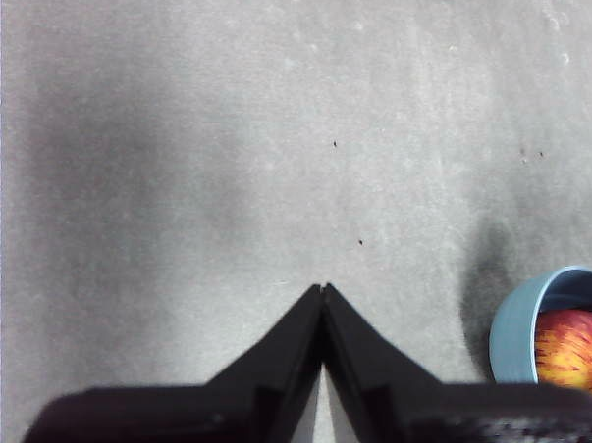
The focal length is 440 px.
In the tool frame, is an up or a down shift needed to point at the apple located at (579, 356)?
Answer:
down
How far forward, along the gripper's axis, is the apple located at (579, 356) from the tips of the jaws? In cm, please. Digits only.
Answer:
12.0
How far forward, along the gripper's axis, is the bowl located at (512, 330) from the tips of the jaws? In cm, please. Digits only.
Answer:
13.4
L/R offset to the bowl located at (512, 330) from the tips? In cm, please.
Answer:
right by 12.0
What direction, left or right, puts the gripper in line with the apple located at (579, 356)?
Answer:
right
